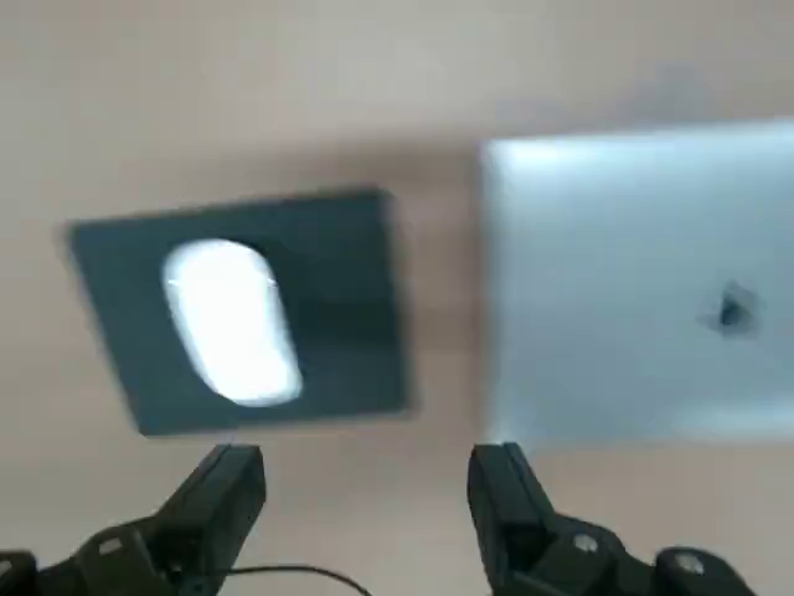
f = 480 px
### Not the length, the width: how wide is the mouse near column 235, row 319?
roughly 7.4 centimeters

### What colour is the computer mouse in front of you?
White.

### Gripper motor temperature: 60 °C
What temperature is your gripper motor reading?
60 °C.

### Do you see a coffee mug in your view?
No, I don't see a coffee mug.

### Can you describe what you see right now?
I see a white computer mouse on a dark mouse pad next to a silver laptop on a light wooden surface, with my black gripper fingers at the bottom of the view.

